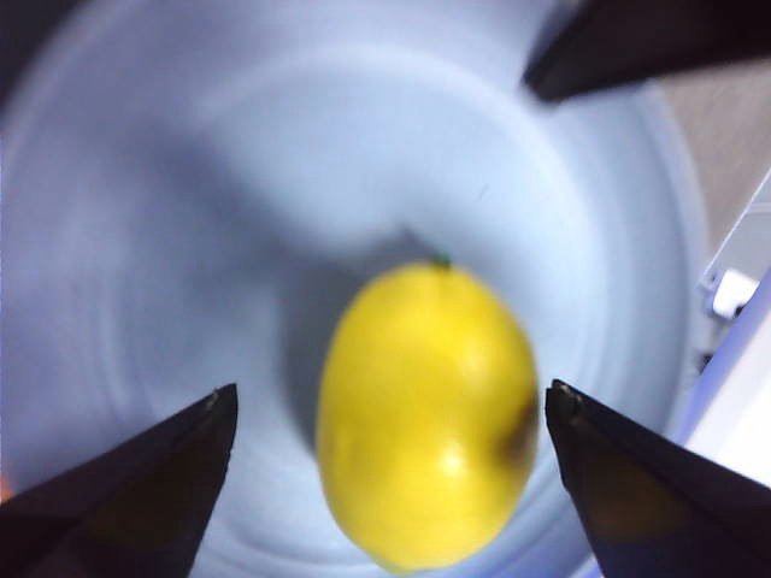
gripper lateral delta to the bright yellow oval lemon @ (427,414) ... Right 0.8 centimetres
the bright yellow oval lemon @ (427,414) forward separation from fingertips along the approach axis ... 0.6 centimetres
